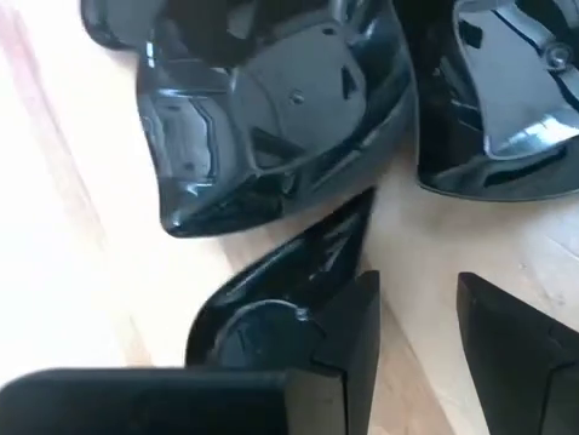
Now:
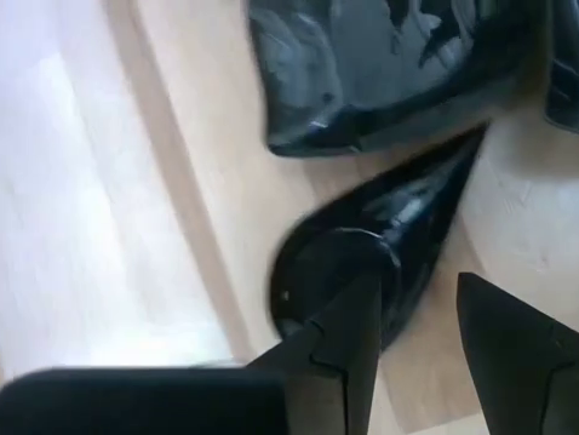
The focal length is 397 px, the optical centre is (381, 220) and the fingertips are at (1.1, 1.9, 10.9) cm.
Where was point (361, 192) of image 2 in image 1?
[274, 257]
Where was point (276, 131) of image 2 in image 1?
[174, 210]
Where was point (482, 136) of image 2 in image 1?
[372, 200]
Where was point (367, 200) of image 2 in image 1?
[280, 266]
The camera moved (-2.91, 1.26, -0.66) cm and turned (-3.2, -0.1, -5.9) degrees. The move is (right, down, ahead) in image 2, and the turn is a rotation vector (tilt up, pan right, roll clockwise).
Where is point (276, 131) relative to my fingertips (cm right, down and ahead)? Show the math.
Same point in image 1: (174, 210)
Lens distortion: small
Without the rotation = (174, 210) rotated by (3.2, 0.1, 5.9) degrees = (177, 167)
Shift in x = 177 - 276 = -99 px
Pixels from centre = 177 - 381 = -204 px
Depth = (focal length * move right - pixels from centre * move ahead) / shift = (397 * (-2.91) - (-204) * (-0.66)) / (-99) = (-1155.27 - 134.64) / (-99) = -1289.91 / (-99) = 13.0 cm
Right of the camera = (x - centre x) * depth / focal length = (276 - 381) * 13.0 / 397 = -3.4 cm
Down from the camera = (y - centre y) * depth / focal length = (131 - 220) * 13.0 / 397 = -2.9 cm
Offset = (right, down, depth) - fingertips = (-3.4, -2.9, 13.0) - (1.1, 1.9, 10.9) = (-4.5, -4.8, 2.1) cm
Would the fingertips close on that exact spot? no
